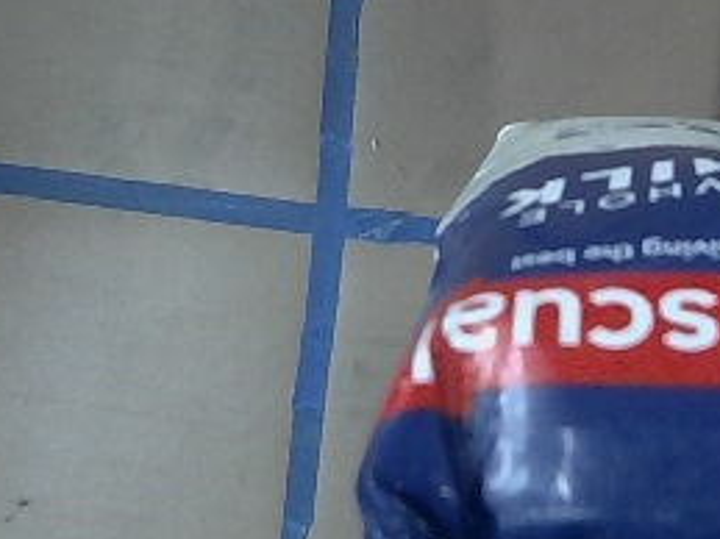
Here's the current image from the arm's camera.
Query: What's the distance to the spot at pixel column 365, row 398 from the camera position? (Unit: mm)
Result: 420 millimeters
Query: I want to know how far the spot at pixel column 318, row 29 is from the camera. (Unit: mm)
Result: 395 millimeters
Query: Checking: how far is the spot at pixel column 682, row 220 from my camera right now? (Unit: mm)
Result: 149 millimeters
